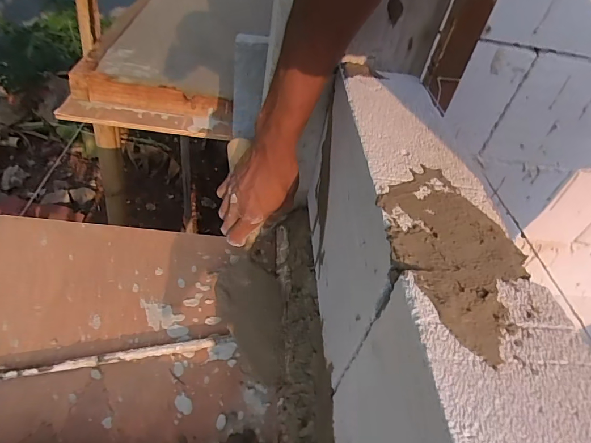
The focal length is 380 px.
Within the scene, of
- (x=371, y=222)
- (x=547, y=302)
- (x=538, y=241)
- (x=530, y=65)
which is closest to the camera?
(x=547, y=302)

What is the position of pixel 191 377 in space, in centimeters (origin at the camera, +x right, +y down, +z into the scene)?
(-12.5, 18.8, 45.8)

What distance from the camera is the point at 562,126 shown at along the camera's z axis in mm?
691

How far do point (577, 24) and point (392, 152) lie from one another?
494mm

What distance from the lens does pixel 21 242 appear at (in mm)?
551

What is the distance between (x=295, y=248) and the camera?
51.2 centimetres

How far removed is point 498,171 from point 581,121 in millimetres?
156

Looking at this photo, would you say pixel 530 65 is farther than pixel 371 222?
Yes

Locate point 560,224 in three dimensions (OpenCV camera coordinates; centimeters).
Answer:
(60.3, 0.7, 86.3)

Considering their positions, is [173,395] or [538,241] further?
[538,241]

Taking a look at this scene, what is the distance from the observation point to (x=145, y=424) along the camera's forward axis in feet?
1.357

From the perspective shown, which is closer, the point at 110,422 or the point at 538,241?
the point at 110,422

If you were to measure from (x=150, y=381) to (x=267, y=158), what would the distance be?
0.967 ft

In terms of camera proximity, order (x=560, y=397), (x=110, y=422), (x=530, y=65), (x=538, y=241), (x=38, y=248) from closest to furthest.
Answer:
(x=560, y=397), (x=110, y=422), (x=38, y=248), (x=530, y=65), (x=538, y=241)

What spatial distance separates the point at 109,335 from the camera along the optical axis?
0.473 meters

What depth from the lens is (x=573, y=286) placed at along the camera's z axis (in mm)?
1059

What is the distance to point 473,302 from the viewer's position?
217mm

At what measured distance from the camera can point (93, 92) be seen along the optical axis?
2.768 feet

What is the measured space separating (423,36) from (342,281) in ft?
0.956

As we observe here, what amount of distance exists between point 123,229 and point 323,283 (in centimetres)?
35.6

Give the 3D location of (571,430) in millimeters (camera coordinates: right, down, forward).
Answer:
(126, 95, 173)

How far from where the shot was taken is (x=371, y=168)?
0.991ft

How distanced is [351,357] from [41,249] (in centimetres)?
48.0
